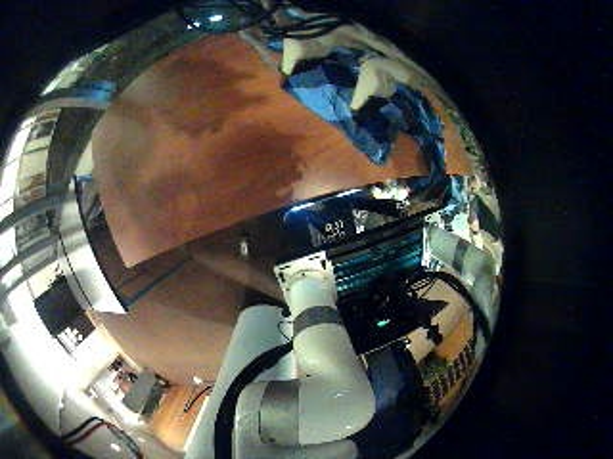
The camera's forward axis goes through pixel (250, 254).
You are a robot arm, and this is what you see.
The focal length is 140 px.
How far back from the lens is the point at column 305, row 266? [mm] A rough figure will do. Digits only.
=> 333
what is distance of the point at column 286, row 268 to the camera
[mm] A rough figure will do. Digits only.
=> 344
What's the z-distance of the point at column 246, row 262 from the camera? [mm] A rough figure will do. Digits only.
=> 1129
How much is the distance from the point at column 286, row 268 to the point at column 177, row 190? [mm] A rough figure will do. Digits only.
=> 313
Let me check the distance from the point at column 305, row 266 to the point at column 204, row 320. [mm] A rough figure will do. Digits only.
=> 1516
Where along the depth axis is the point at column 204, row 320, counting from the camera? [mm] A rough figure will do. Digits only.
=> 1499
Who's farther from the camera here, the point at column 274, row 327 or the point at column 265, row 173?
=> point at column 274, row 327
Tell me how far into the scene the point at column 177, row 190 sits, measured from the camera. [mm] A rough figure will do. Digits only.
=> 280
